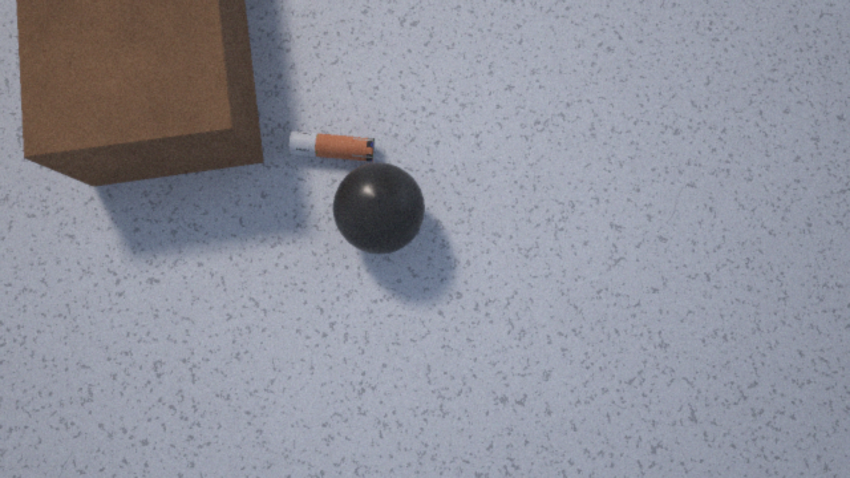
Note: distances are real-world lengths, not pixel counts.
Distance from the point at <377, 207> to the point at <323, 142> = 9 cm
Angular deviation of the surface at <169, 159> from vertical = 0°
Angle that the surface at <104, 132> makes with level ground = 0°
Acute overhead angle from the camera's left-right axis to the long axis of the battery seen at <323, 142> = 5°
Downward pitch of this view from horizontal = 81°
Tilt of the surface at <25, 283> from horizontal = 0°
